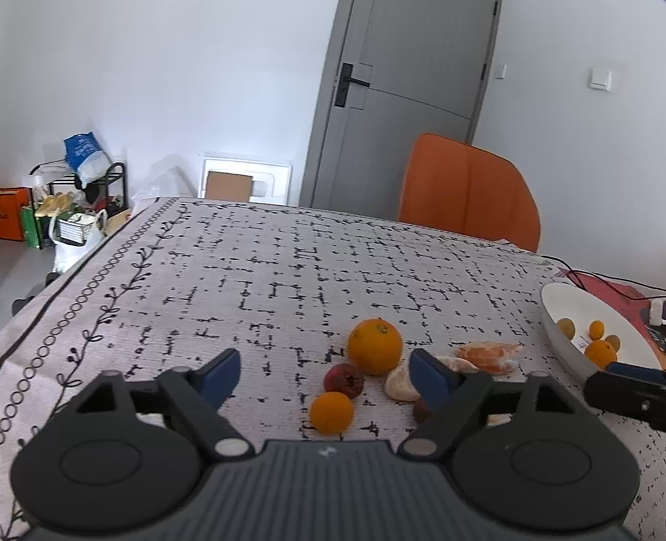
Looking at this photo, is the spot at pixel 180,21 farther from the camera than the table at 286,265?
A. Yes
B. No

A. Yes

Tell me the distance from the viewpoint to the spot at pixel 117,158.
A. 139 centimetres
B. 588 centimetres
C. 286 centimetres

A. 139 centimetres

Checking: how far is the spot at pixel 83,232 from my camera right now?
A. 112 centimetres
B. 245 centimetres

A. 112 centimetres

